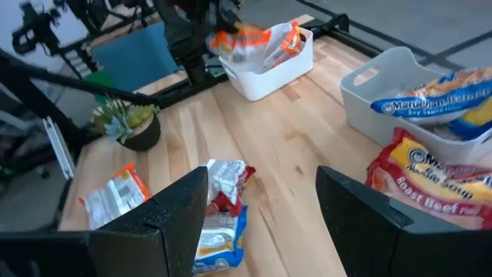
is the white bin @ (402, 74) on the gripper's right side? yes
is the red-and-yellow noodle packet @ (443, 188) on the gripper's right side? yes
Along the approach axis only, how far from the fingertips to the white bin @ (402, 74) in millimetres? 345
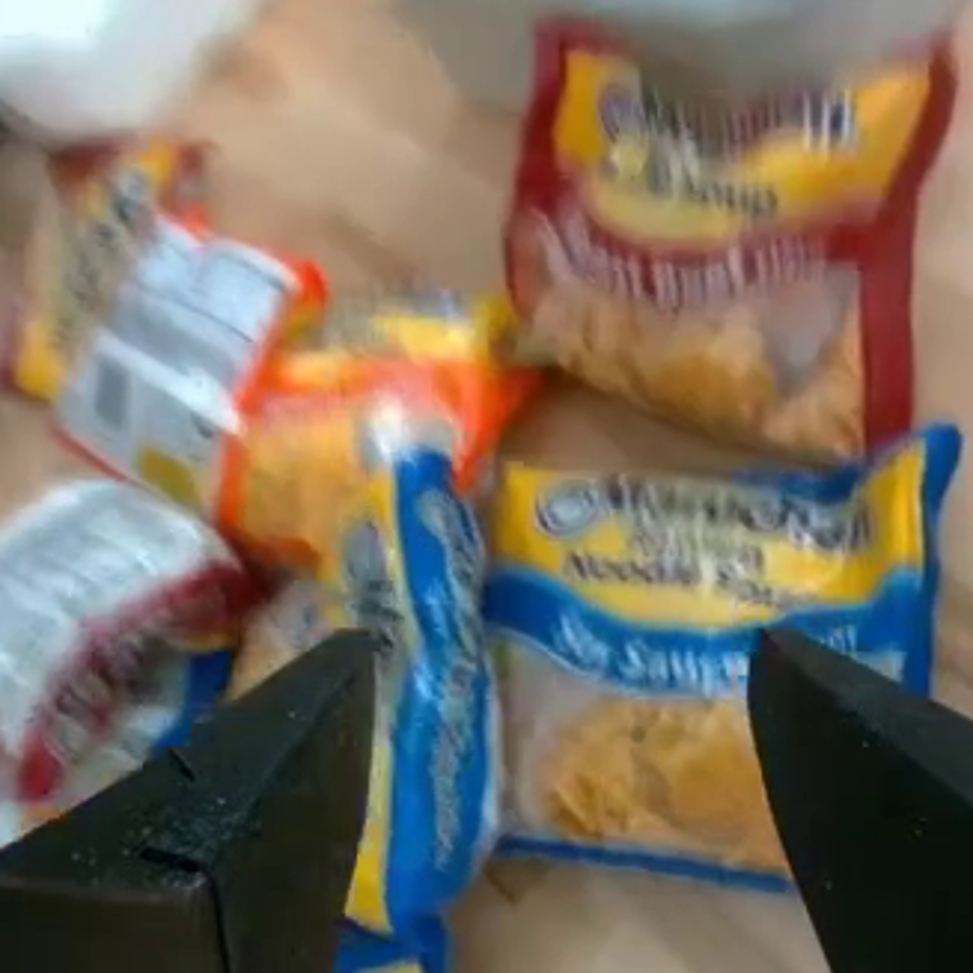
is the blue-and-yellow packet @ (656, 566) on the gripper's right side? yes
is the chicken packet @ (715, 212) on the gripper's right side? yes
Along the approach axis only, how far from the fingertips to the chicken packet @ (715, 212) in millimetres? 162
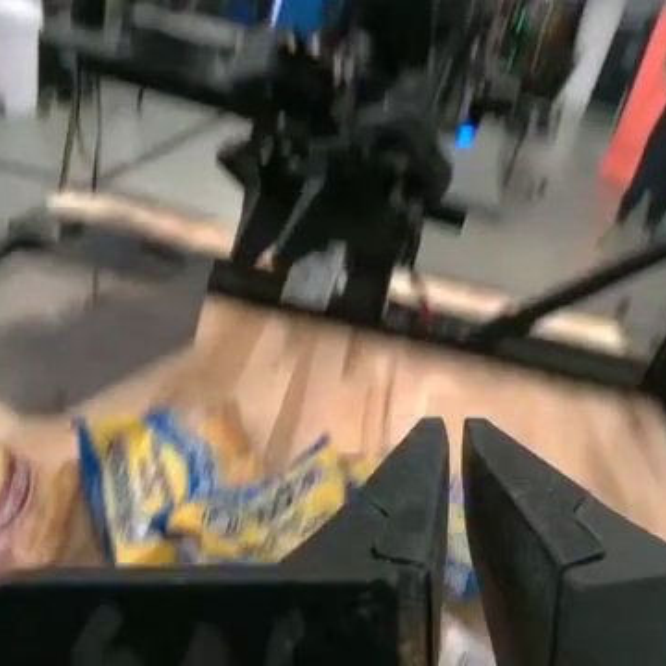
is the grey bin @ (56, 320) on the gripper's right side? no
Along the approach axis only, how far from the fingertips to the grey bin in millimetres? 309
